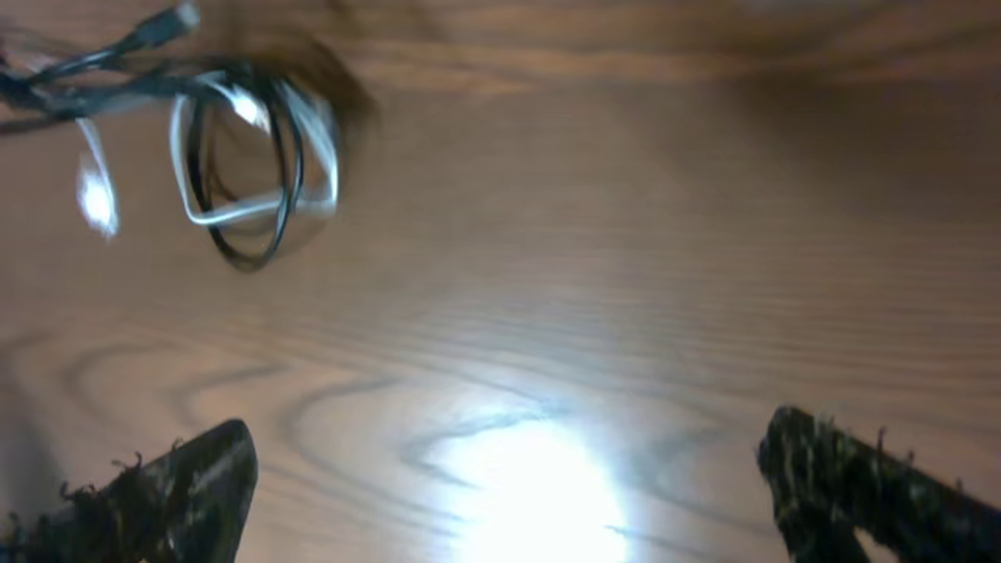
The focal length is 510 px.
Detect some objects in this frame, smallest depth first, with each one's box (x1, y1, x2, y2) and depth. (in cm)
white cable: [169, 75, 339, 227]; 33.2 cm
white cable: [77, 119, 119, 238]; 39.2 cm
black cable: [0, 6, 305, 272]; 40.6 cm

